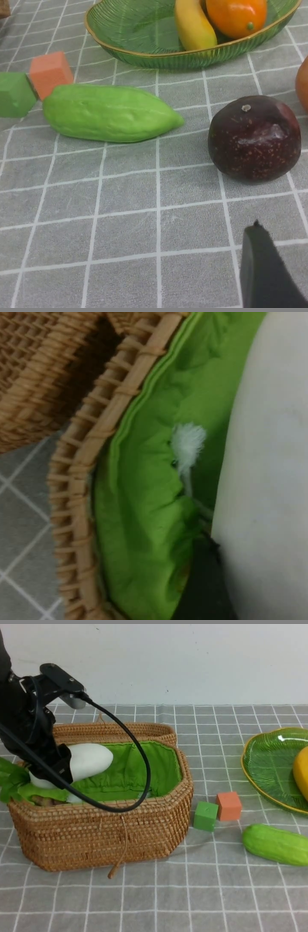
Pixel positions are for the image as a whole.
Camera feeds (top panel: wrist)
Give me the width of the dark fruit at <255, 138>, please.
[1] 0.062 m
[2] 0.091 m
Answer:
[1] 0.062 m
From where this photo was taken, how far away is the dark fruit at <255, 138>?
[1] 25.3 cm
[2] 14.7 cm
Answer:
[1] 25.3 cm
